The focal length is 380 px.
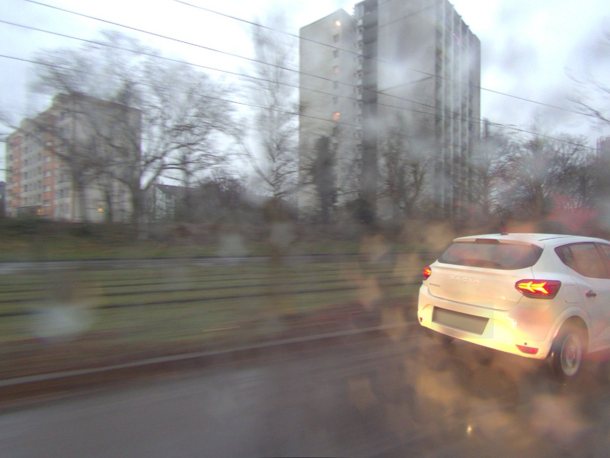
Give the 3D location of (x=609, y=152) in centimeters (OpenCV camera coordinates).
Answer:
(2412, -583, 2968)

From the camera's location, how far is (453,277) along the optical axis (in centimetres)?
364

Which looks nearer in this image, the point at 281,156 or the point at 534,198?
the point at 281,156

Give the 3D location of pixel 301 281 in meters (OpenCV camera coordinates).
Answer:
(-0.09, 1.36, 10.11)

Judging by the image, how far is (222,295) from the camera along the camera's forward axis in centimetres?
793

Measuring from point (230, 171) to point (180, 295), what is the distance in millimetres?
23823

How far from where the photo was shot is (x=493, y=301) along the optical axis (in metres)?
3.38

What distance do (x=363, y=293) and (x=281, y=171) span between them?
140 inches

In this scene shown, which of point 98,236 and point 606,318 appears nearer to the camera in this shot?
point 606,318

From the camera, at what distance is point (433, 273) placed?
3.78 metres

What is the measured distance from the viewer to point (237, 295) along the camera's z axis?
7.91m

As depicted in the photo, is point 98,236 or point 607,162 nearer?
point 98,236

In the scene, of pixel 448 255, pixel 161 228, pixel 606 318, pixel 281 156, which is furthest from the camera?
pixel 161 228

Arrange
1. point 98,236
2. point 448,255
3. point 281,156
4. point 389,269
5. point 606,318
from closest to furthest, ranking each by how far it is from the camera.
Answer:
point 448,255 → point 606,318 → point 281,156 → point 389,269 → point 98,236

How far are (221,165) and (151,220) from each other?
870 cm

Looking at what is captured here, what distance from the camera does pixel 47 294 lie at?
7766 millimetres

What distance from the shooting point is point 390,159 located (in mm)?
33621

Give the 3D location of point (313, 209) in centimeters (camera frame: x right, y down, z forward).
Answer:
(77, -180, 3548)

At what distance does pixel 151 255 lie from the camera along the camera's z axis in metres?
20.9

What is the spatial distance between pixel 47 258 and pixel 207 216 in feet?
42.1

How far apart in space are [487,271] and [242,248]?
74.0ft

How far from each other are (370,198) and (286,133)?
100 ft

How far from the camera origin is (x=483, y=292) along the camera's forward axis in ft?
11.3
